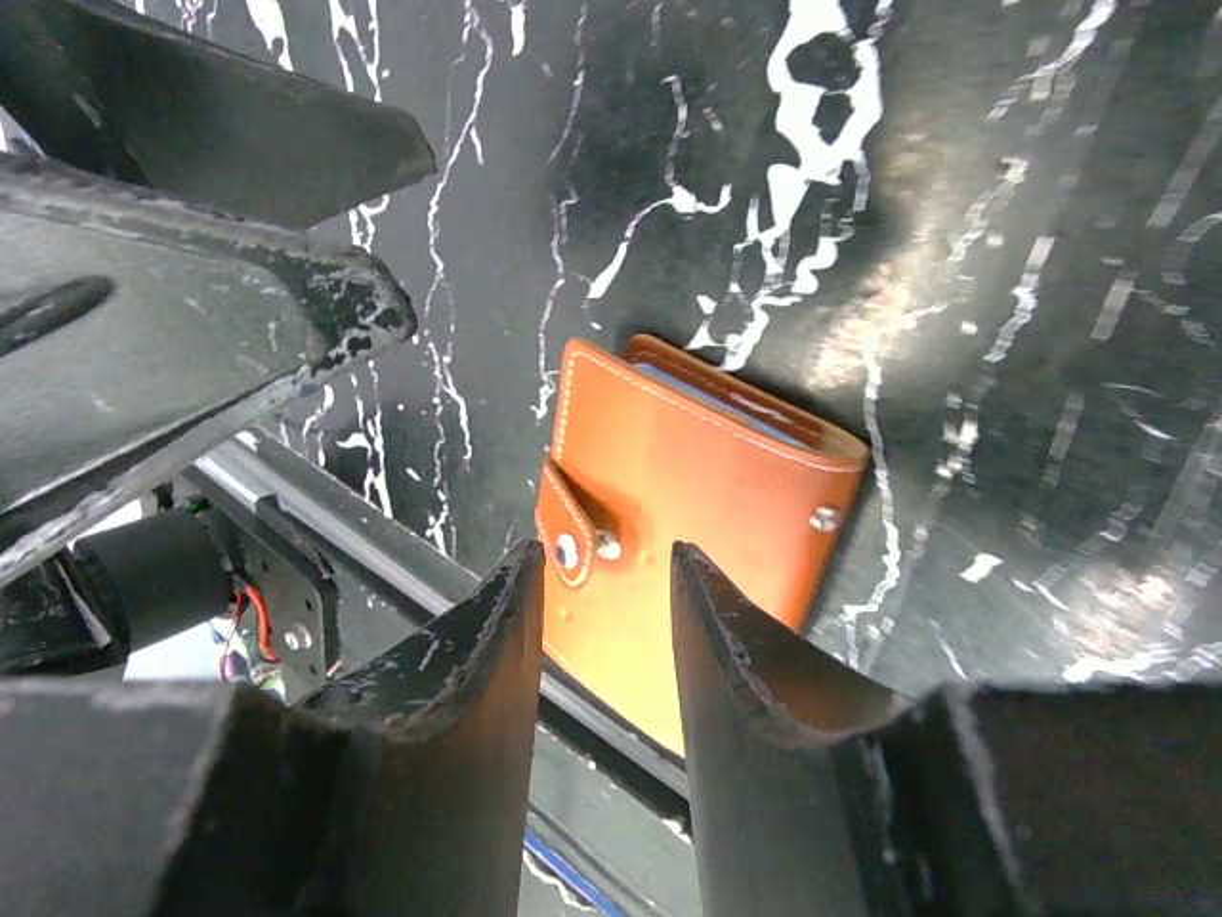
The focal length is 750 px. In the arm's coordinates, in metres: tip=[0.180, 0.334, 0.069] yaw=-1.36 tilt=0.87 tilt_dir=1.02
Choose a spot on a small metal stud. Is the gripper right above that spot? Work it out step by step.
Small metal stud: pixel (825, 520)
Going straight down, the gripper lands at: (725, 506)
Offset right in the picture ≈ 0.024 m
Offset up in the picture ≈ 0.001 m
Picture right, in the arm's axes = (cos(yaw), sin(yaw)) = (cos(-1.36), sin(-1.36)) = (0.209, -0.978)
Picture up, in the arm's axes = (-sin(yaw), cos(yaw)) = (0.978, 0.209)
Move = offset right * picture right + offset up * picture up = 0.024 * (0.209, -0.978) + 0.001 * (0.978, 0.209) = (0.006, -0.023) m
Goal = tip + move = (0.180, 0.334) + (0.006, -0.023) = (0.186, 0.311) m
Length of the move = sqrt(0.006^2 + (-0.023)^2) = 0.024 m
Lined up (within 0.02 m)? 0.024 >= 0.02, so no
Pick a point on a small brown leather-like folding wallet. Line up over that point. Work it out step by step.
Small brown leather-like folding wallet: pixel (673, 453)
Going straight down, the gripper lands at: (725, 506)
Offset right in the picture ≈ -0.015 m
Offset up in the picture ≈ 0.010 m
Picture right, in the arm's axes = (cos(yaw), sin(yaw)) = (cos(-1.36), sin(-1.36)) = (0.209, -0.978)
Picture up, in the arm's axes = (-sin(yaw), cos(yaw)) = (0.978, 0.209)
Move = offset right * picture right + offset up * picture up = -0.015 * (0.209, -0.978) + 0.010 * (0.978, 0.209) = (0.007, 0.017) m
Goal = tip + move = (0.180, 0.334) + (0.007, 0.017) = (0.187, 0.351) m
Length of the move = sqrt(0.007^2 + 0.017^2) = 0.018 m
Lined up already (within 0.02 m)? 0.018 < 0.02, so yes
